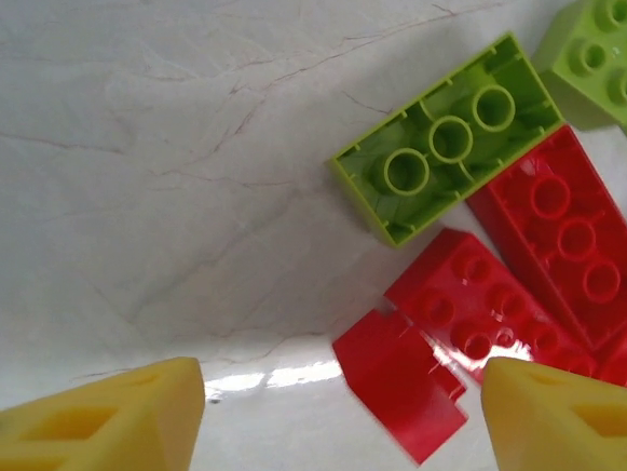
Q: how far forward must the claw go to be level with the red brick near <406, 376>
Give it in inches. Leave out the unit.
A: 0.6
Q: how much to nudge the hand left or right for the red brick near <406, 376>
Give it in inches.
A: right: 0.7
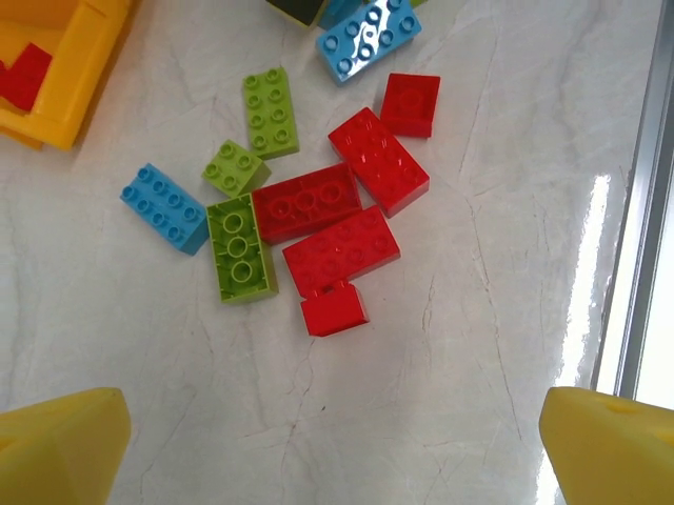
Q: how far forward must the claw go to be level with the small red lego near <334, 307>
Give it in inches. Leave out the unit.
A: 4.7
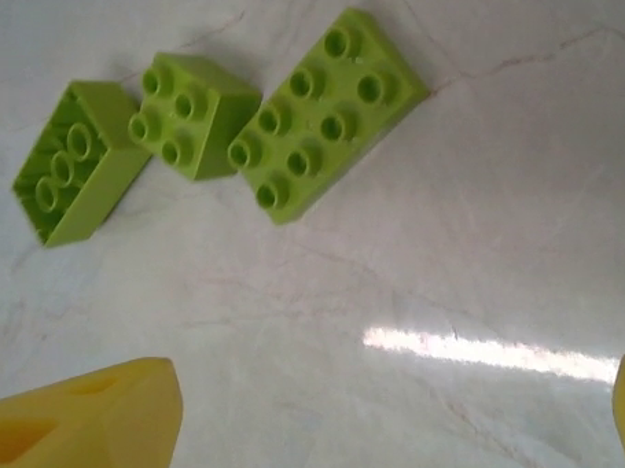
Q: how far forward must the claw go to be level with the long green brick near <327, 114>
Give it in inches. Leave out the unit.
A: 2.9
